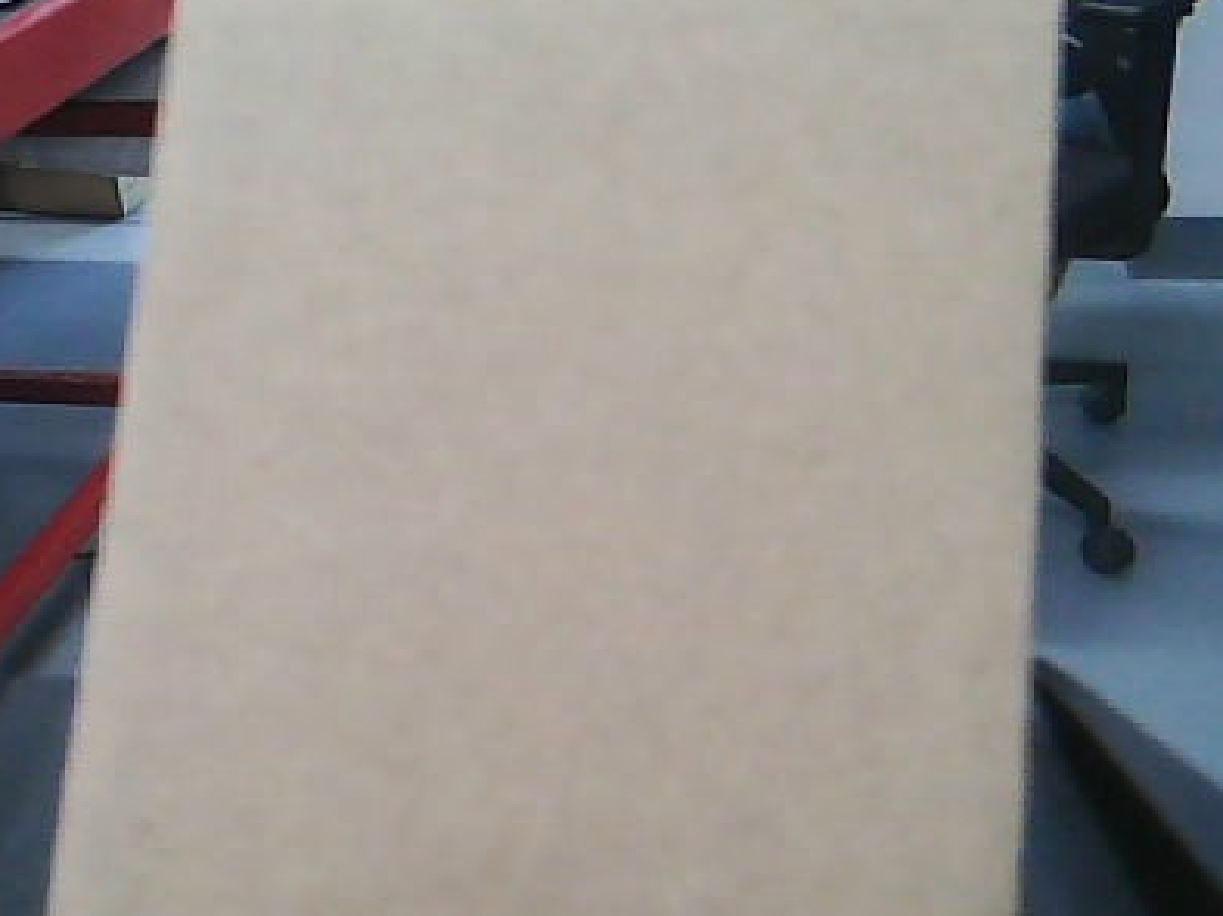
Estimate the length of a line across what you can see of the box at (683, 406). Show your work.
Physical size ≈ 4.7 cm
Opposite edges: (127, 379), (1039, 424)
Apparent size = √((1039 - 127)² + (424 - 379)²) = 913 px
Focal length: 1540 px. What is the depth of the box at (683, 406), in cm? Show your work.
Depth = focal length × physical size / apparent size = 1540 × 4.7 / 913 = 7.9 cm
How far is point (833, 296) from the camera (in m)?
0.079
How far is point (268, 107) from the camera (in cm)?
8.2
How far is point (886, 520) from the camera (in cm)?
7.8
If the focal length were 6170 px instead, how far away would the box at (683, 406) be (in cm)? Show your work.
Depth = focal length × physical size / apparent size = 6170 × 4.7 / 913 = 31.8 cm
